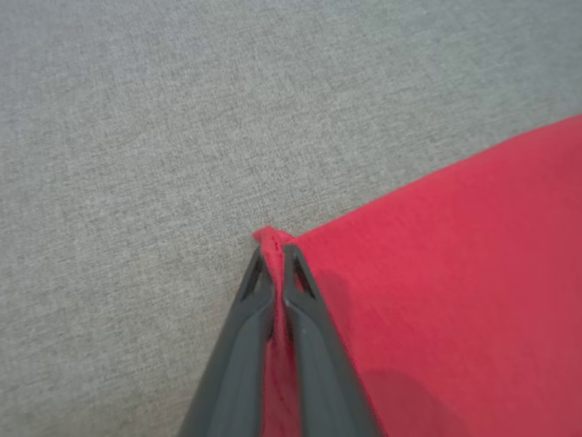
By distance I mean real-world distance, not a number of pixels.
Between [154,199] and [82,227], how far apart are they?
0.088 ft

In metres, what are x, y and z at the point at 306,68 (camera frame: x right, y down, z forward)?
(0.007, -0.065, 0.132)

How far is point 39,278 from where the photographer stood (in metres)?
0.098

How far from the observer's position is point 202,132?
0.119 metres

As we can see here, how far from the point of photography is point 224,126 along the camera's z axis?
0.120m

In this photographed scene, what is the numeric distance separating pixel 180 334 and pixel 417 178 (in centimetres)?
10.2

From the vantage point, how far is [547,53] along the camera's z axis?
142mm

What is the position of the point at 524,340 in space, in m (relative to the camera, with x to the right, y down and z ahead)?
(0.078, 0.041, 0.096)

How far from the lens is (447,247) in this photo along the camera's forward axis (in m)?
0.106

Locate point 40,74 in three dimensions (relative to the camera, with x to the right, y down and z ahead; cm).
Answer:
(-11.1, -6.4, 12.8)

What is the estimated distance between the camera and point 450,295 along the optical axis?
0.100 meters

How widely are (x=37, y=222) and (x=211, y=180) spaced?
65mm

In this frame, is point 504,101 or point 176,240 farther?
point 504,101

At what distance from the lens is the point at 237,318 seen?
0.231ft

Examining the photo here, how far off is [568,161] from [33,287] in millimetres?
207

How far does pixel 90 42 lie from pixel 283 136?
103 mm

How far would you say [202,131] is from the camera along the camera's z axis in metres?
0.119

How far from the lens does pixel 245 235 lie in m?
0.106

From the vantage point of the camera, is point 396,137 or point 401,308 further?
point 396,137

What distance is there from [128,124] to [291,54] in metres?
0.076
